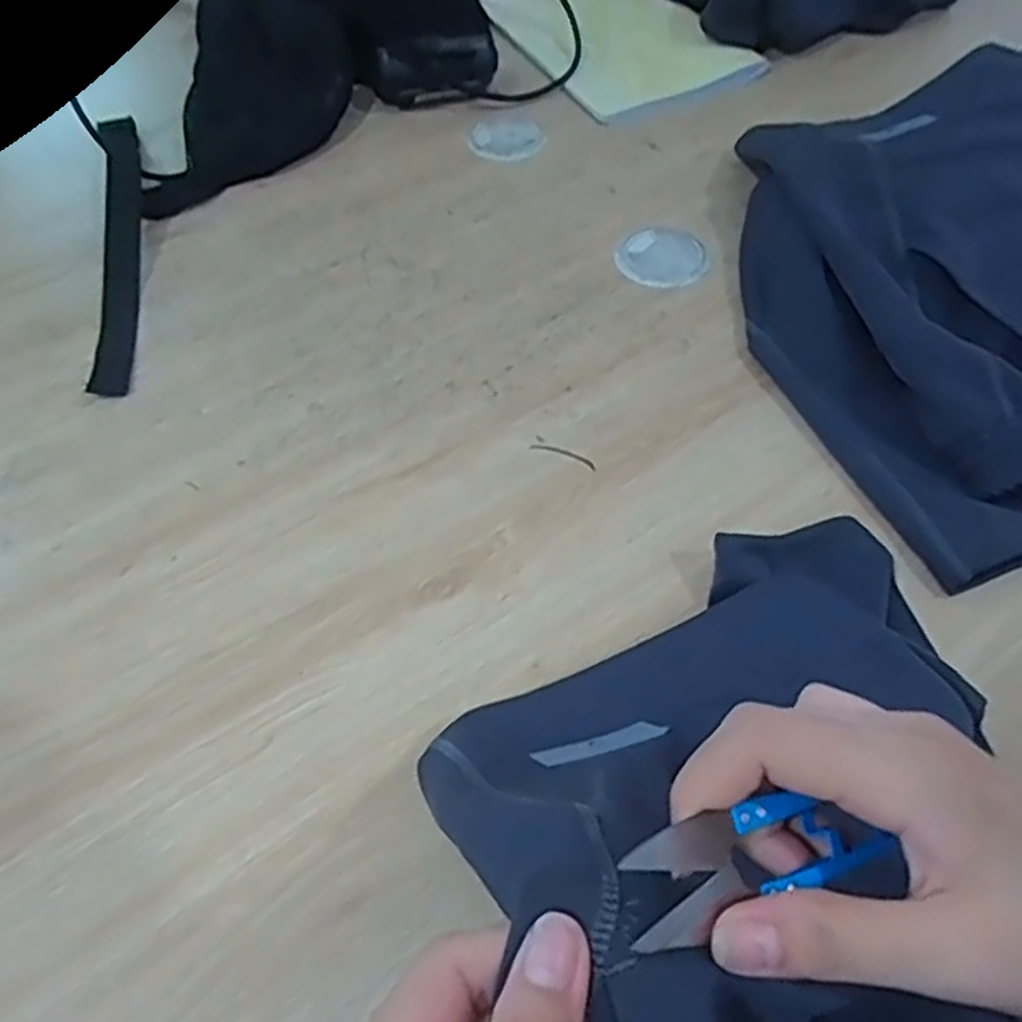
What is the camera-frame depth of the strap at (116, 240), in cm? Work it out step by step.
Opposite edges: (124, 117), (111, 396)
Real size across the view ≈ 20.4 cm
Size in pixels = √((124 - 111)² + (396 - 117)²) = 279 px
Focal length ≈ 820 px
Depth = focal length · real size / size in pixels = 820 · 20.4 / 279 = 60.0 cm
